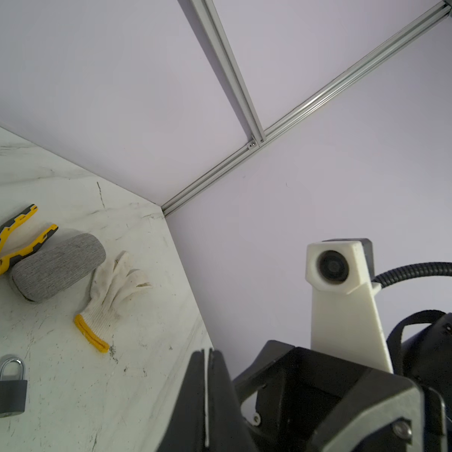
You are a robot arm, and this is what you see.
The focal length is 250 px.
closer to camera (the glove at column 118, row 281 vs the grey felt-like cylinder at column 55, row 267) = grey felt-like cylinder
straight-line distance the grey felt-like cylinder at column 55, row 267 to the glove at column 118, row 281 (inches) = 6
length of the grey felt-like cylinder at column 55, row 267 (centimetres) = 15
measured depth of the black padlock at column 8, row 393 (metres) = 0.26
